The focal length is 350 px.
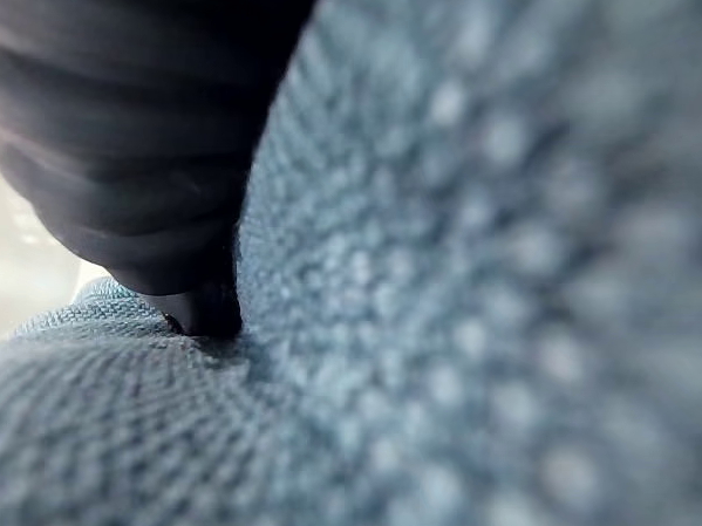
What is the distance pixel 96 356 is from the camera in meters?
0.046

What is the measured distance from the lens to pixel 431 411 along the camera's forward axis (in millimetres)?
31

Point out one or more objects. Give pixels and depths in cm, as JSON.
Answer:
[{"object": "fabric", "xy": [496, 277], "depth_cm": 2.9}]

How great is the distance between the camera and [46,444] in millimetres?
28

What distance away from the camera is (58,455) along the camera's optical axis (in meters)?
0.028

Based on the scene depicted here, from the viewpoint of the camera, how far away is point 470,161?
0.099 feet

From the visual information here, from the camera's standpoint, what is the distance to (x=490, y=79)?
28mm

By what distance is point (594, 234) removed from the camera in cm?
2.6

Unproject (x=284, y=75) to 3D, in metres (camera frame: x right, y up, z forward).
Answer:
(-0.009, 0.024, 0.047)

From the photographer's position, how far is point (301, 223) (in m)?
0.046

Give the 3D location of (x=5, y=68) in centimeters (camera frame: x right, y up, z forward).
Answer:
(-3.8, 2.1, 3.7)

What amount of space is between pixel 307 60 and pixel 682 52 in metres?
0.032

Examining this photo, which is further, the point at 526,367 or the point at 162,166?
the point at 162,166

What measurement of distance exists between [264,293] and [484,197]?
3.7 cm

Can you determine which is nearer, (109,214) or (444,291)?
(444,291)

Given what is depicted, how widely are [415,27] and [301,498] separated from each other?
0.043m

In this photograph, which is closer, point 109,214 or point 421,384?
point 421,384

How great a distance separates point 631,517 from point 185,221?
0.065 m
